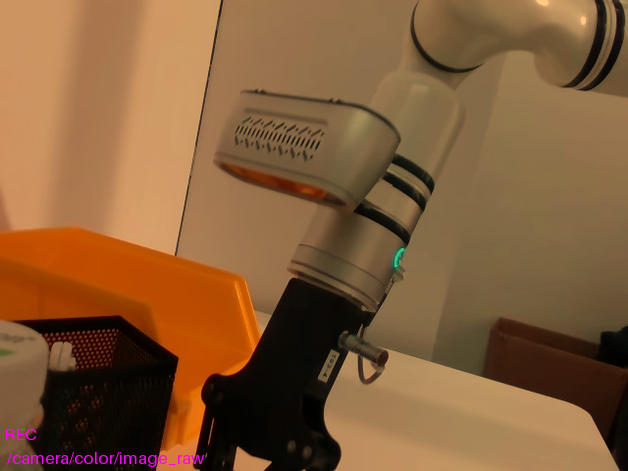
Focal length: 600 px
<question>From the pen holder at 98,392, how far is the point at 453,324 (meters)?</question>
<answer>About 2.63 m.</answer>
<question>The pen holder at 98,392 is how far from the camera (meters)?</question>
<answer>About 0.31 m.</answer>
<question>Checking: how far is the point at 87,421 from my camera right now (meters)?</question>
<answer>About 0.31 m.</answer>
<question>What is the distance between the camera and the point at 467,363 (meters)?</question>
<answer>About 2.81 m.</answer>
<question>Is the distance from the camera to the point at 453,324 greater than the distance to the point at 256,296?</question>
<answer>Yes.</answer>
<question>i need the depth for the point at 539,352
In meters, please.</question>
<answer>About 2.38 m.</answer>
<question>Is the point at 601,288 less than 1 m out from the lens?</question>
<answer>No.</answer>
